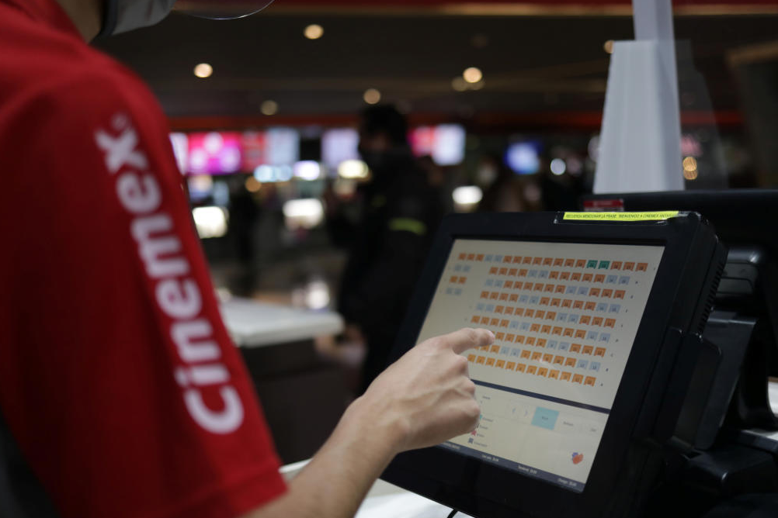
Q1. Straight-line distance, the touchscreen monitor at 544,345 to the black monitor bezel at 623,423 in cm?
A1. 13.4

